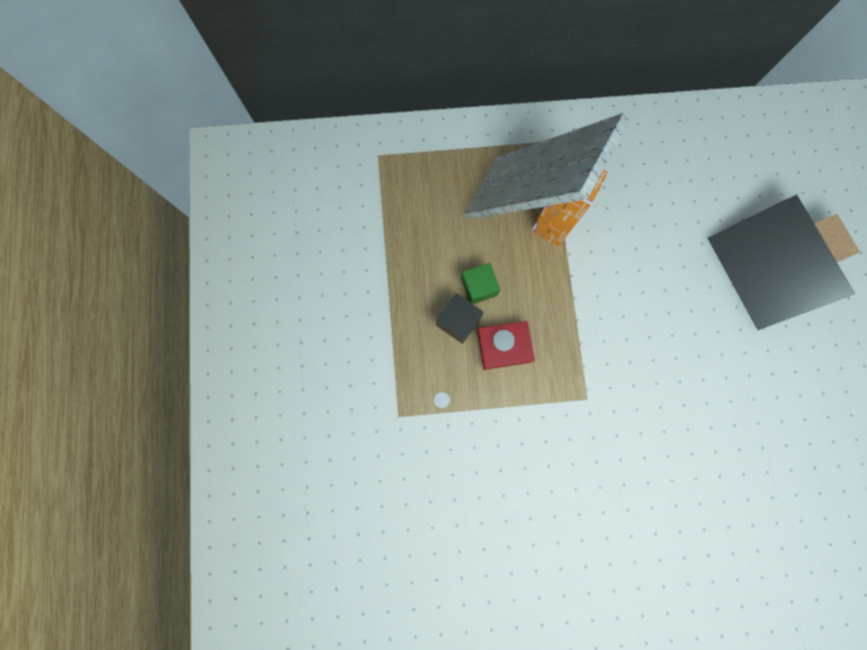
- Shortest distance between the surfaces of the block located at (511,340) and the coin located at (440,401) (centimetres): 5.6
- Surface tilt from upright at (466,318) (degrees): 90
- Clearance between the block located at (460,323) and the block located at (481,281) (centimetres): 0.6
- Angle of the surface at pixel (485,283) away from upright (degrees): 90
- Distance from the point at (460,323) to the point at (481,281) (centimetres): 6.1
